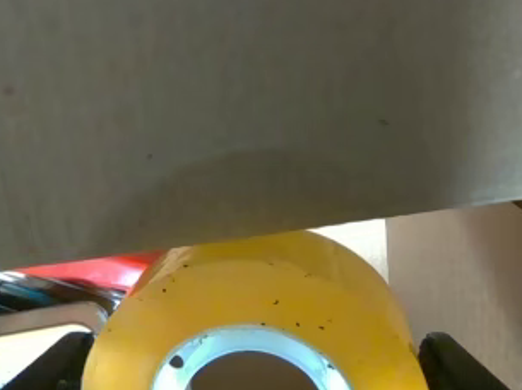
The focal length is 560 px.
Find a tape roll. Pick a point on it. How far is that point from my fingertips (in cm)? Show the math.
Where the fingertips would meet: at (246, 364), depth: about 9.5 cm
Tape roll: at (276, 296), depth: about 7.5 cm
Forward = object depth - fingertip depth = 7.5 - 9.5 = -2.0 cm
Right of the fingertips: about 0.4 cm
Down from the fingertips: about -1.6 cm
Distance = sqrt(forward^2 + right^2 + down^2) = sqrt((-2.0)^2 + 0.4^2 + (-1.6)^2) = 2.6 cm
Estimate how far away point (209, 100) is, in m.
0.08
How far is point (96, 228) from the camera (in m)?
0.08
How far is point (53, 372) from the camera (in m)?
0.08
